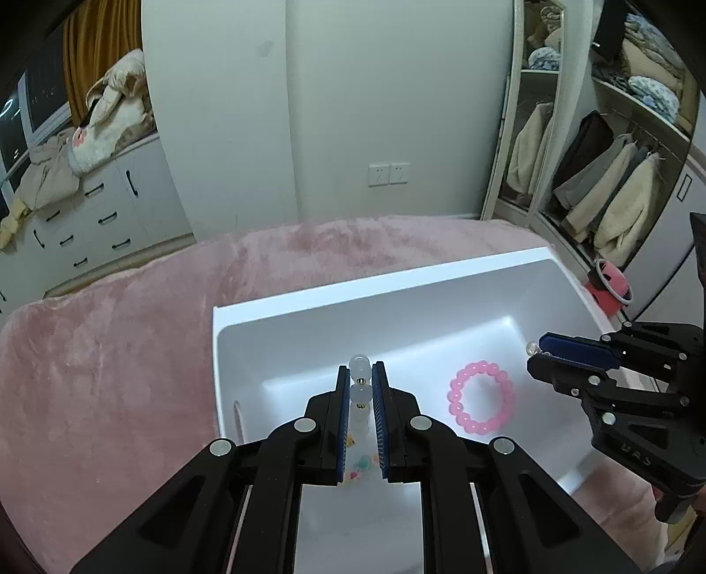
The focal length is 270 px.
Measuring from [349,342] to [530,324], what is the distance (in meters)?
0.20

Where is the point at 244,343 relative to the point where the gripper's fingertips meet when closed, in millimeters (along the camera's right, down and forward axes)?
(-73, -9, 37)

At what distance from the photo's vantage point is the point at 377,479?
0.610 feet

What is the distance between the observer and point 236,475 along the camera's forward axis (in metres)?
0.06

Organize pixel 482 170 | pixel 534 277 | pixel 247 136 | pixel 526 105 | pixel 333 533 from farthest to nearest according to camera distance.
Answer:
pixel 526 105 → pixel 482 170 → pixel 247 136 → pixel 534 277 → pixel 333 533

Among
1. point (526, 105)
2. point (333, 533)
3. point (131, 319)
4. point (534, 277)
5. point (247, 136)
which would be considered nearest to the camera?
point (333, 533)

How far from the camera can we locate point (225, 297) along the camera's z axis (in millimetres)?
271

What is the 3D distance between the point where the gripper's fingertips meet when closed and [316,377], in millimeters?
113

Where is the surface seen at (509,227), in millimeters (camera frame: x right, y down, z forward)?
(259, -130, 392)

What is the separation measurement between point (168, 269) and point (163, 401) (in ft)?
0.62

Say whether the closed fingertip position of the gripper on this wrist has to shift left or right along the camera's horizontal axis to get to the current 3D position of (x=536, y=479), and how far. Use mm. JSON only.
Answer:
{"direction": "right", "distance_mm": 49}

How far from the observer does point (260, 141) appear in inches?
25.32

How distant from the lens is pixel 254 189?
0.76 metres

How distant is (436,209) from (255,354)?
1222 mm

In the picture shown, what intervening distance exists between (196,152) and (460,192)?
110.8cm

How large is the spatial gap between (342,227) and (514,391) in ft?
0.94

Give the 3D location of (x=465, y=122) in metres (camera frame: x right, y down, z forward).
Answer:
(0.441, -0.733, 0.843)

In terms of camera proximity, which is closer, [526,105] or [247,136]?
[247,136]

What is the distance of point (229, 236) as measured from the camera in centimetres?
34.2

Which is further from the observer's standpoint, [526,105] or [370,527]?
[526,105]

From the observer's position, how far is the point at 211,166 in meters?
0.65

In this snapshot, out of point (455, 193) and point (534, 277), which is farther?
point (455, 193)

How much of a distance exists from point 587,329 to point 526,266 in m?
0.08

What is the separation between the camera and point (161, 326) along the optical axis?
0.25m

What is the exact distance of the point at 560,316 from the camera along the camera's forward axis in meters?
0.21

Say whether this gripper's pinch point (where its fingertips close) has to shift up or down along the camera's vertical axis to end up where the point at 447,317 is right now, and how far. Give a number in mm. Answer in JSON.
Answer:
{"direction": "up", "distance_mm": 24}

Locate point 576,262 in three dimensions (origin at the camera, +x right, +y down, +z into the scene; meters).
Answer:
(1.224, -0.233, 1.129)
